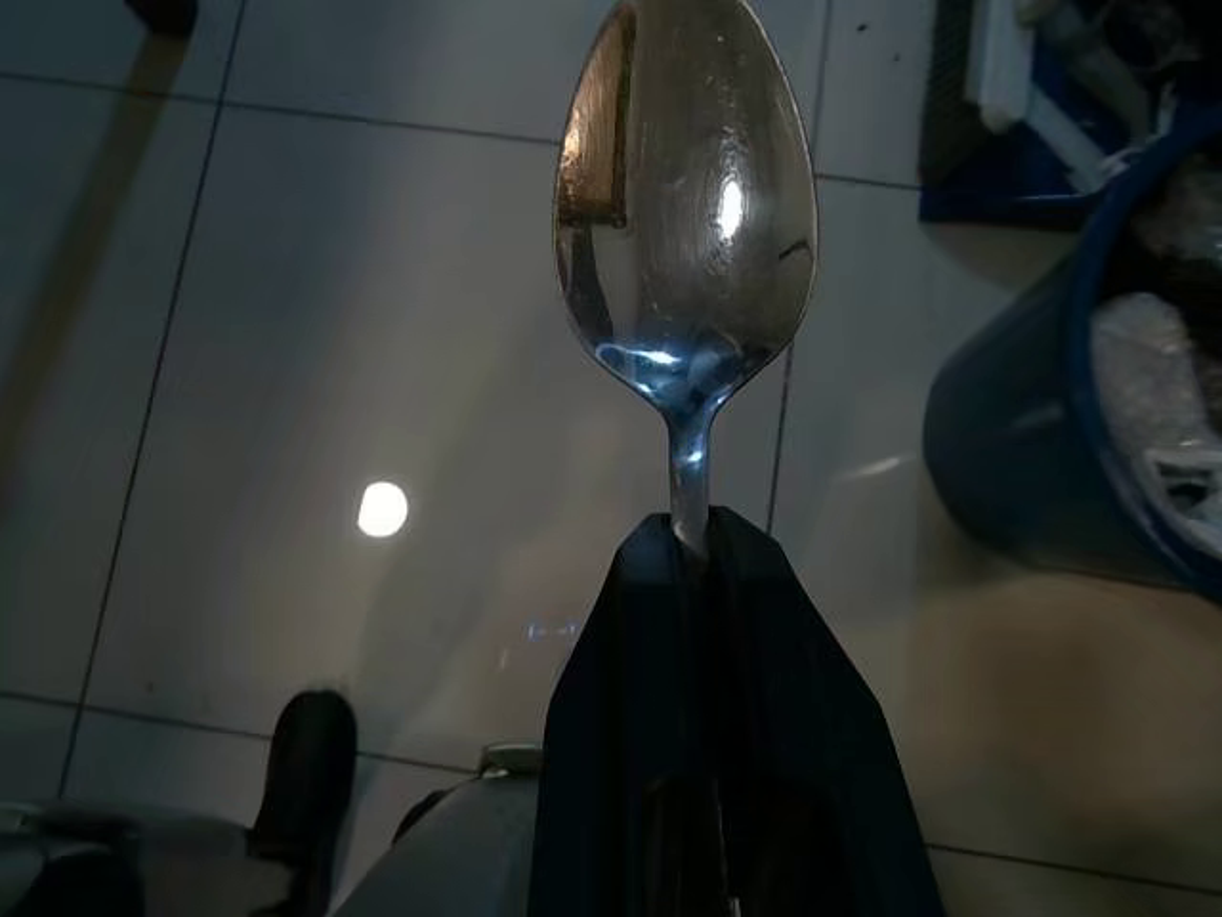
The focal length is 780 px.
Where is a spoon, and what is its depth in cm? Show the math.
Location: (682, 190)
Edges: (558, 276), (814, 276)
Size in the image = 814 − 558 = 256 px
Real size ≈ 3.8 cm
Distance from the camera = focal length × real size / size in the image = 780 × 3.8 / 256 = 11.6 cm
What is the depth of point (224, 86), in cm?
71.2
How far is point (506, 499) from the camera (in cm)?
64.5
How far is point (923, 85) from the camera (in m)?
0.683
